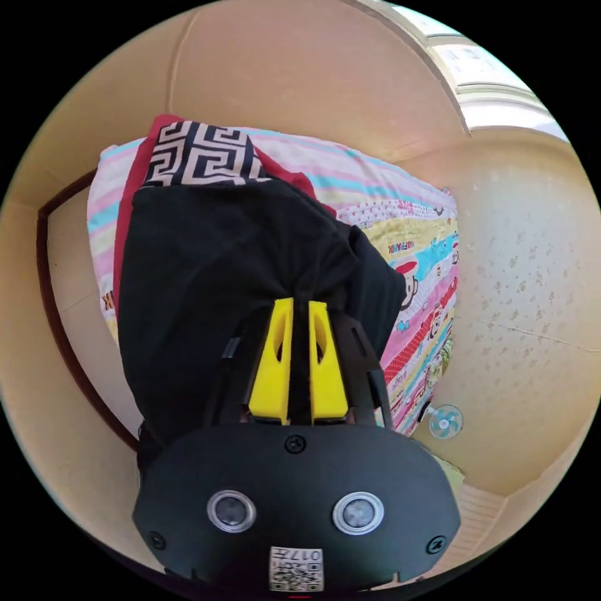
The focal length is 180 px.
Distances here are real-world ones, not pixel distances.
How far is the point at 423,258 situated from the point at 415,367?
1.950 ft

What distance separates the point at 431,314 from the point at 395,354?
1.307 feet

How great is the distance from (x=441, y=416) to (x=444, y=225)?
1.795 metres

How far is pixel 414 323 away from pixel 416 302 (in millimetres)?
97

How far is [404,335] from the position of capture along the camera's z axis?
2.060ft

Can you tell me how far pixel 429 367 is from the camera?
3.679 feet

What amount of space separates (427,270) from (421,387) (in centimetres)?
96.4

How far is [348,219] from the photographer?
1.111 feet

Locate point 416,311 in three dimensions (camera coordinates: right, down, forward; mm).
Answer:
(471, 18, 654)

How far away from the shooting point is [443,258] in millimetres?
815

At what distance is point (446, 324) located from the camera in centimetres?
110.4

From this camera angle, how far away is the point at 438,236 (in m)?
0.717

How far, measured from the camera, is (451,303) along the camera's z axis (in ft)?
3.570

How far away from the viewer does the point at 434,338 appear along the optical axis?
949mm

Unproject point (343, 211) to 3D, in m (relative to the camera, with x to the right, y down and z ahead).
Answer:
(0.083, -0.197, 0.328)

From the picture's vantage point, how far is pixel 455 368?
1.306m

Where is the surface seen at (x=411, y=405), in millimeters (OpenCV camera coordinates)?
(815, 737, 1064)

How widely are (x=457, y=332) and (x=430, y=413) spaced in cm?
96.4
